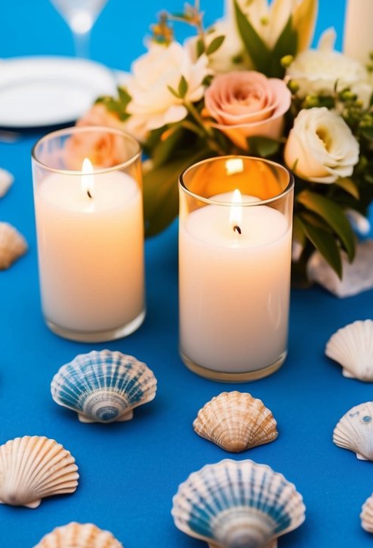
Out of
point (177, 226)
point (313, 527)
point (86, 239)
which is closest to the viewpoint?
point (313, 527)

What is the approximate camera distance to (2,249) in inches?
45.1

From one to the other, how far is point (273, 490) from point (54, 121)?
83 centimetres

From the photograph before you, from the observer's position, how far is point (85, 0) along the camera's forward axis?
4.81 feet

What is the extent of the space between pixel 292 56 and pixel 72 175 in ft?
0.98

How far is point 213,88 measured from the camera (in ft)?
3.34

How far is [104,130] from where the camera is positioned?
103 cm

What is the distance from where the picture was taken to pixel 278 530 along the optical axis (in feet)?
2.48

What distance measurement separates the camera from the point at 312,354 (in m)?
1.01

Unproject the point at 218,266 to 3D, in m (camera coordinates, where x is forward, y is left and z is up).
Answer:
(0.90, -0.03, 0.01)

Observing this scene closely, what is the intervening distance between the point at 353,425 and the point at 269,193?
0.80 feet

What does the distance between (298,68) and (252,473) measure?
18.7 inches

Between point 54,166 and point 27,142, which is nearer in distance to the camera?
point 54,166

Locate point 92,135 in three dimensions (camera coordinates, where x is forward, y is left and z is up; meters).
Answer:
(1.05, 0.10, 0.15)

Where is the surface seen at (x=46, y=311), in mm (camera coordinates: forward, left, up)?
(1033, 150, -40)

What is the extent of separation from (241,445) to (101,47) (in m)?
1.06

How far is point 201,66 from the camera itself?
1005 millimetres

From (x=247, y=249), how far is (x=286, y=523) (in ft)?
0.84

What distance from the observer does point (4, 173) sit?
130cm

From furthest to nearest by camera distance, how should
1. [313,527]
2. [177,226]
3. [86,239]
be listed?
[177,226], [86,239], [313,527]

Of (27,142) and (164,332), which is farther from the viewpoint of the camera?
(27,142)

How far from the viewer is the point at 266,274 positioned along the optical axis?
2.99 ft

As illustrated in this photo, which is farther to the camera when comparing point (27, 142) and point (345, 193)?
point (27, 142)
